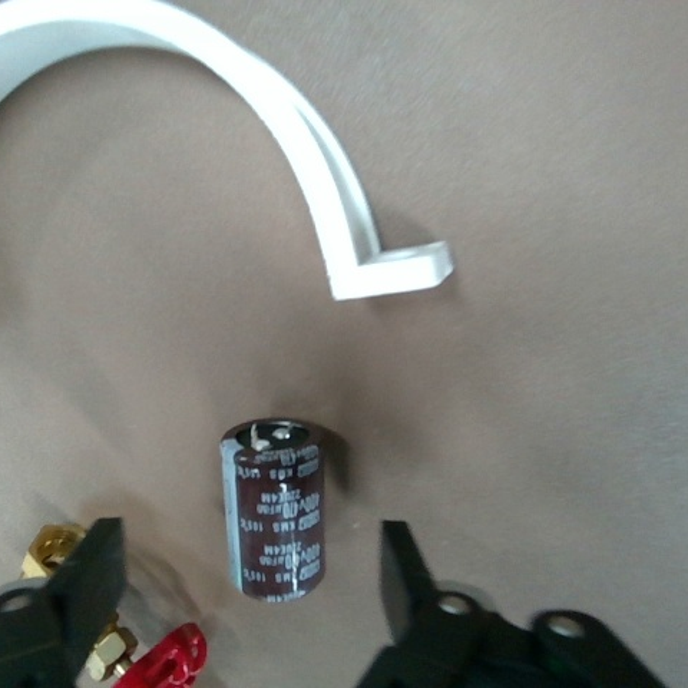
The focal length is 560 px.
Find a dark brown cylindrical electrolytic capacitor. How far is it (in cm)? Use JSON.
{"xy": [273, 455], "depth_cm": 15.5}
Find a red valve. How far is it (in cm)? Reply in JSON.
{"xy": [177, 658], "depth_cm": 18.3}
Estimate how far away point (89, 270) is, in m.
0.182
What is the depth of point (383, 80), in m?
0.144
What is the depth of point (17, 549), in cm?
22.5
